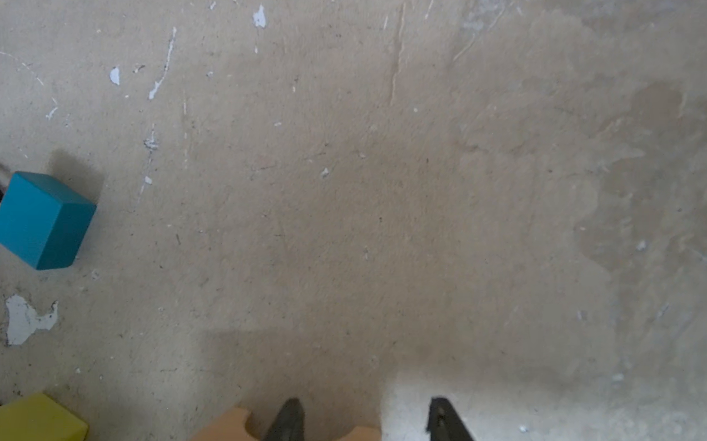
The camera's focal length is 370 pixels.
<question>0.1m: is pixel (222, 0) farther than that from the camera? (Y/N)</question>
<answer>Y.</answer>
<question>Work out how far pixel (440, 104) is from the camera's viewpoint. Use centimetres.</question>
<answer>13.3cm.</answer>
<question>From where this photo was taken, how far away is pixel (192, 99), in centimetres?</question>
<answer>15.8cm.</answer>
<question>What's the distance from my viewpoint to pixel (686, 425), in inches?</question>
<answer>4.4in.</answer>
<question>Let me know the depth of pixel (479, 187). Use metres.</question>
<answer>0.128m.</answer>
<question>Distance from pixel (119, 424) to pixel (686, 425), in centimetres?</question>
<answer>20.4cm.</answer>
